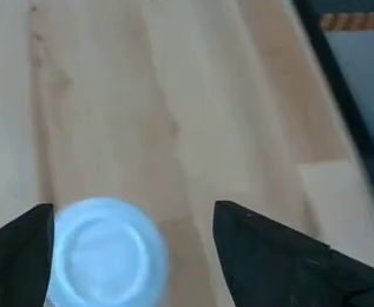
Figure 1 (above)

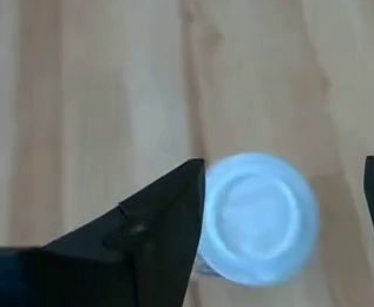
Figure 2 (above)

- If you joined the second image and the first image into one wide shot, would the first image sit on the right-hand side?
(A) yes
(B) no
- A
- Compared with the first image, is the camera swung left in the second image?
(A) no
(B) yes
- B
